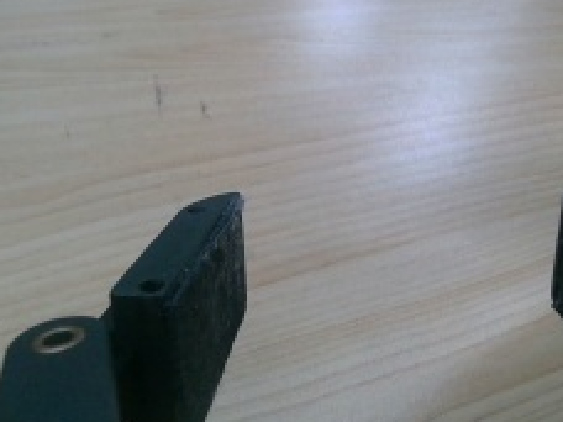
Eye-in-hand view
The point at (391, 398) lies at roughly sixteen centimetres from the camera.
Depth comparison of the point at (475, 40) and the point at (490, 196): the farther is the point at (475, 40).
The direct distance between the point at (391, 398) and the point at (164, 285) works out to eleven centimetres.
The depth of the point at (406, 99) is twenty-eight centimetres.
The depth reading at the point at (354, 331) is eighteen centimetres.
